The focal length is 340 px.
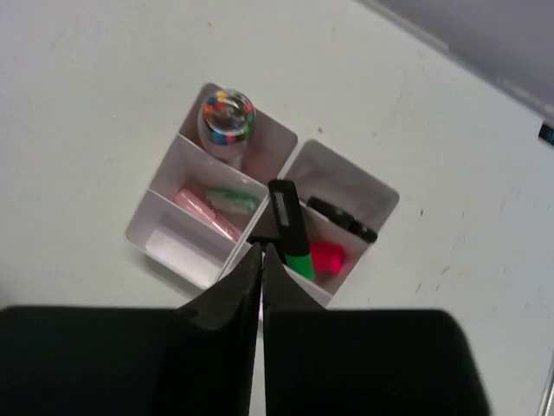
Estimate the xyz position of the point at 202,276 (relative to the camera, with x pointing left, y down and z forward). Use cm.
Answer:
(8.2, 6.9, 36.9)

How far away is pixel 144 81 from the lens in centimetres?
41.9

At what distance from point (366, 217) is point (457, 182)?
198 mm

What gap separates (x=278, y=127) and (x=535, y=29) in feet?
1.335

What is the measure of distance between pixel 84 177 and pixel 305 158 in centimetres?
25.4

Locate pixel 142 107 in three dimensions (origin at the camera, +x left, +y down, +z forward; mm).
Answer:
(164, -128, 410)

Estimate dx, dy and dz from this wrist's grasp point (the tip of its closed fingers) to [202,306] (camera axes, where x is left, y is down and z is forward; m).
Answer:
(0.012, 0.006, -0.069)

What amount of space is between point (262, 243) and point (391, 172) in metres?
0.196

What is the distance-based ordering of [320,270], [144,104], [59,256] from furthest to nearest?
1. [144,104]
2. [59,256]
3. [320,270]

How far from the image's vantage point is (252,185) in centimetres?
29.8

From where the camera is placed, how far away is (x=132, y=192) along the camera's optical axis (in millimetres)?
384

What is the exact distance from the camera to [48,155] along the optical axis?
380 millimetres

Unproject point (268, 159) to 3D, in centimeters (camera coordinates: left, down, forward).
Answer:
(0.9, -5.3, 33.8)

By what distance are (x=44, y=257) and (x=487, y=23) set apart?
2.071ft

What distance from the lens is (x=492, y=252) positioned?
43.3 centimetres

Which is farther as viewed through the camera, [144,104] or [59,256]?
[144,104]

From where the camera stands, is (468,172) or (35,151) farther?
(468,172)

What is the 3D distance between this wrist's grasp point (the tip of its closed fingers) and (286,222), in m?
0.140

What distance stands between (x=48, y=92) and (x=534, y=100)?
26.62 inches

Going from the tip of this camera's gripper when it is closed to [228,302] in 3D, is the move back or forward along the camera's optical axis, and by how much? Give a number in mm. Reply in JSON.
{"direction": "back", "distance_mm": 65}

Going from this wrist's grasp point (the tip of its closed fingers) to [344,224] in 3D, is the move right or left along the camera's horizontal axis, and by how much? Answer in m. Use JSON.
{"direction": "right", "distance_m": 0.058}

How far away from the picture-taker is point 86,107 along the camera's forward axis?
40.0 cm

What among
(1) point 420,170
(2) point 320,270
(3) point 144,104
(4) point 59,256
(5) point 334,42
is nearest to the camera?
(2) point 320,270

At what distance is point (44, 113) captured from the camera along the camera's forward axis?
0.390 m

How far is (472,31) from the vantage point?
48.6cm

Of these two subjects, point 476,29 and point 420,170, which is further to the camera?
point 476,29

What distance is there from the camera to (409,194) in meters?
0.435
